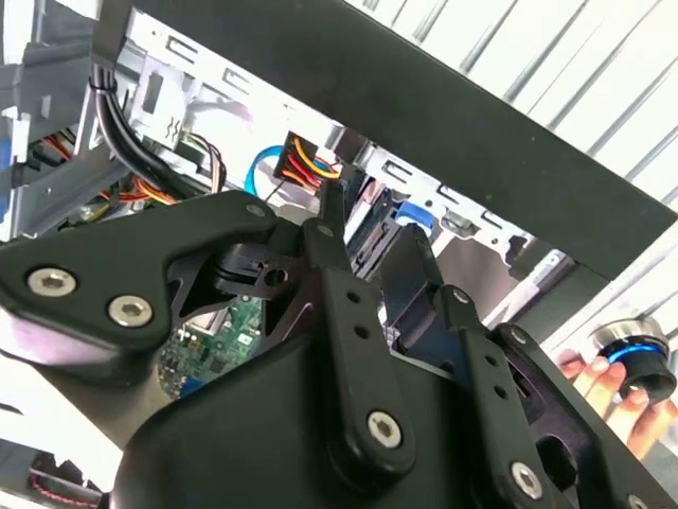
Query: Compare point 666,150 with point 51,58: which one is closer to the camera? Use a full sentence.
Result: In the depth comparison of point 666,150 and point 51,58, the closer one is point 51,58.
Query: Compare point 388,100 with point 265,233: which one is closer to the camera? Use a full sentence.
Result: In the depth comparison of point 388,100 and point 265,233, the closer one is point 265,233.
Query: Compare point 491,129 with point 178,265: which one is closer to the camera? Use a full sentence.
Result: In the depth comparison of point 491,129 and point 178,265, the closer one is point 178,265.
